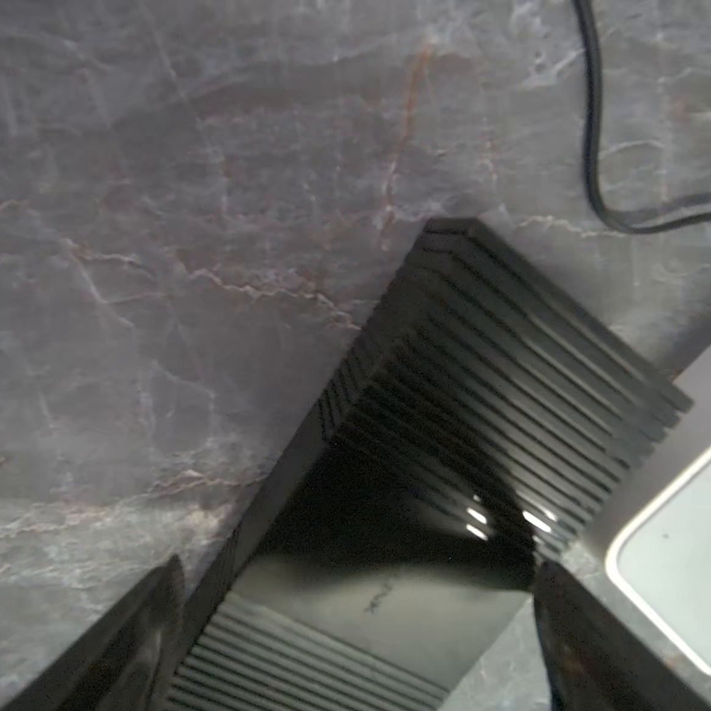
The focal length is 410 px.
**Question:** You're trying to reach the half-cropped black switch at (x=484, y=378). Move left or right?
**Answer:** Right.

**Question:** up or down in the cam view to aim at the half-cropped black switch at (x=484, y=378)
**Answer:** Up.

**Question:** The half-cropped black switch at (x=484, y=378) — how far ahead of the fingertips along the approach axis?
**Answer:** 14 mm.

